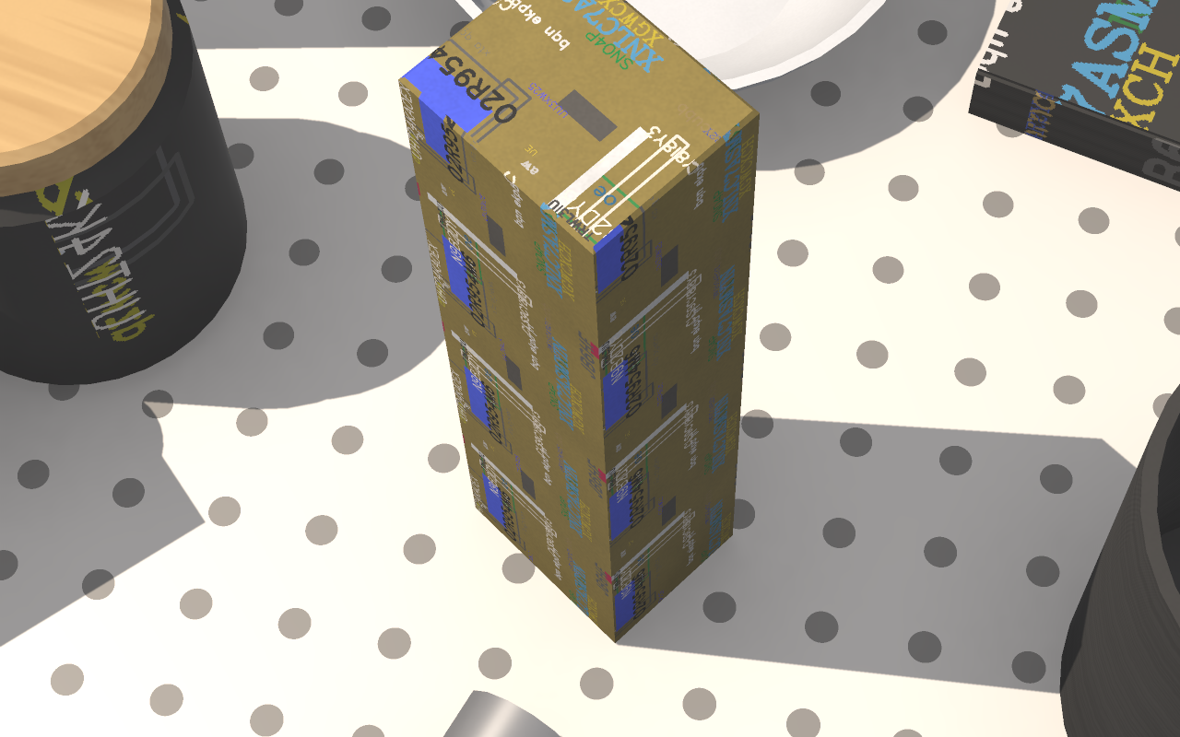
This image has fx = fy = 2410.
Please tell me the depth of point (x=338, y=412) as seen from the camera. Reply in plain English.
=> The z-distance from the camera to point (x=338, y=412) is 56.8 centimetres.
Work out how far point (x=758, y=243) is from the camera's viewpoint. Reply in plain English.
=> From the viewpoint of this photo, point (x=758, y=243) is 58.5 centimetres away.
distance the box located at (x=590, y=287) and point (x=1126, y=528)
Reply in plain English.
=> Measured point to point, the box located at (x=590, y=287) and point (x=1126, y=528) are 12.8 centimetres apart.
